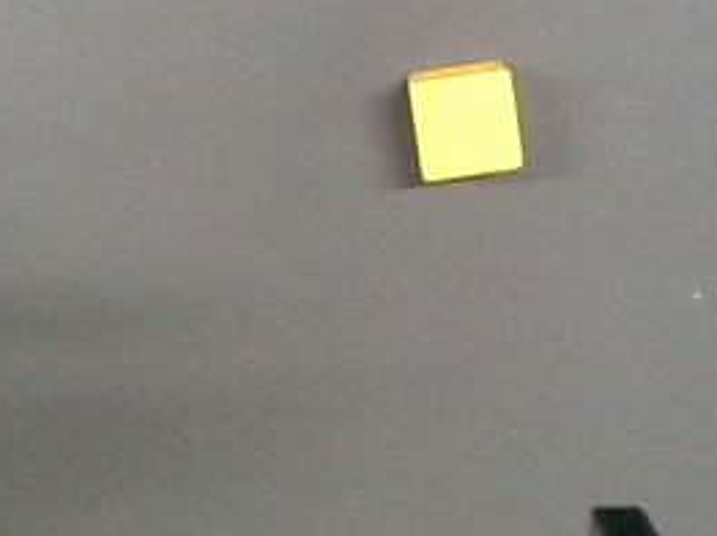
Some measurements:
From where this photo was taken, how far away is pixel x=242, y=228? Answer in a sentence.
The depth of pixel x=242, y=228 is 587 millimeters.
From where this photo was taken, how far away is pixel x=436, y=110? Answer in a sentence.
The depth of pixel x=436, y=110 is 518 millimeters.
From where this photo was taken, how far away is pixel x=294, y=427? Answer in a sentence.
The depth of pixel x=294, y=427 is 617 millimeters.
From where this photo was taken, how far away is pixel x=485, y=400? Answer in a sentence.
The depth of pixel x=485, y=400 is 609 millimeters.
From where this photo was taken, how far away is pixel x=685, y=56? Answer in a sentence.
The depth of pixel x=685, y=56 is 557 millimeters.
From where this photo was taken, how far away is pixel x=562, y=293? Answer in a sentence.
The depth of pixel x=562, y=293 is 592 millimeters.
